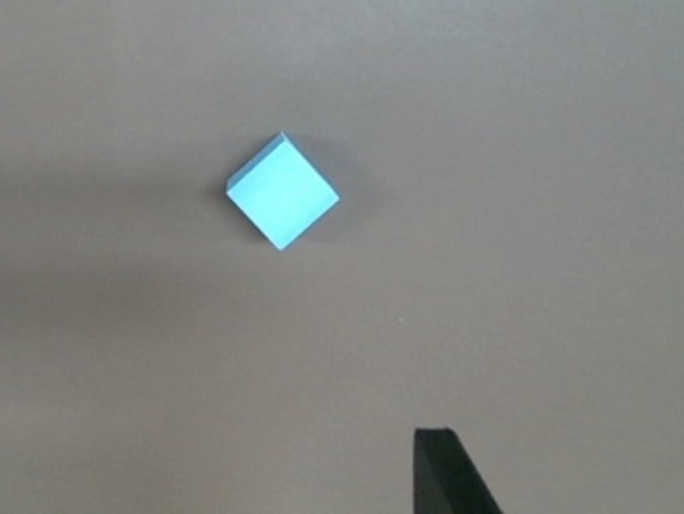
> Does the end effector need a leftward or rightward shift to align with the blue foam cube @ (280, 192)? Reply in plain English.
Hmm, right.
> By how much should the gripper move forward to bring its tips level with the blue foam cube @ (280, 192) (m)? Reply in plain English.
Around 0.428 m to go.
